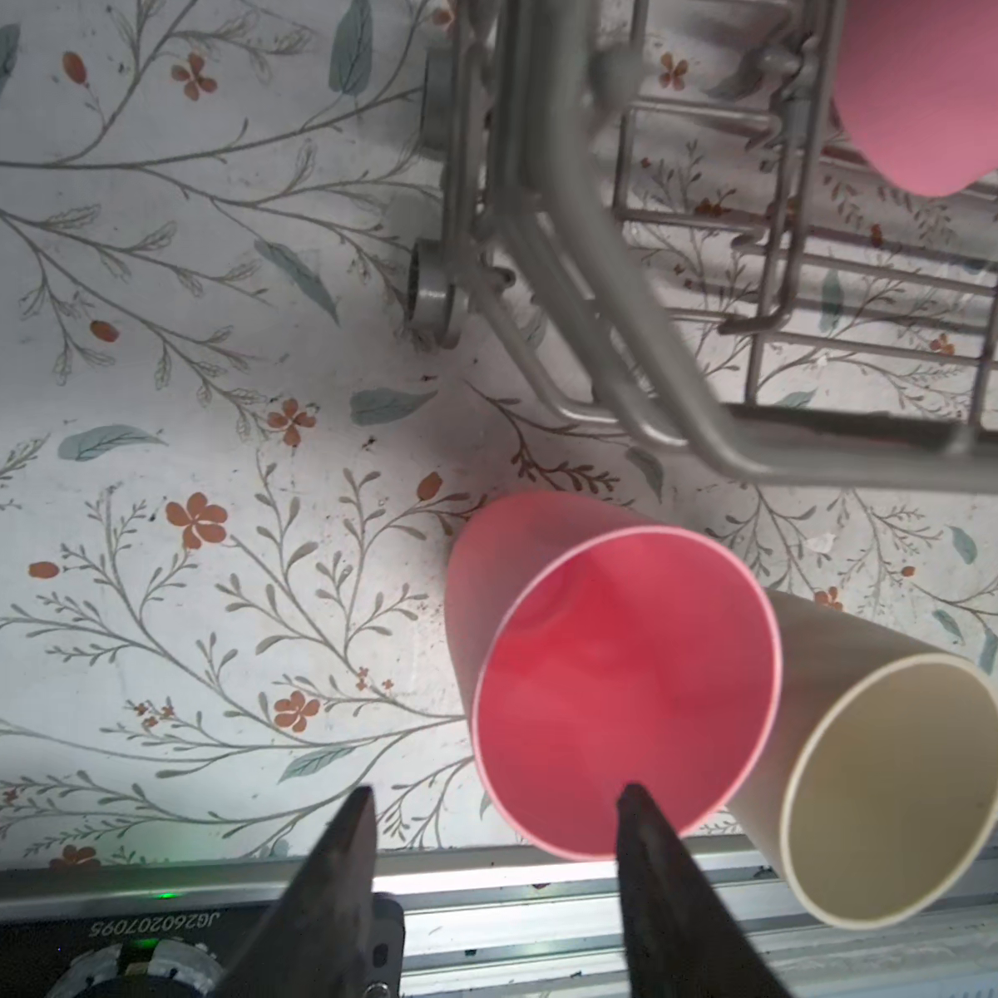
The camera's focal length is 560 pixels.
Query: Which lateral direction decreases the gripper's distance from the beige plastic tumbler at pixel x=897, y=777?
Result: right
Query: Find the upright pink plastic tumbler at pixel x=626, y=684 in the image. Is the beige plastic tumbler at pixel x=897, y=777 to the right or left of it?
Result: right
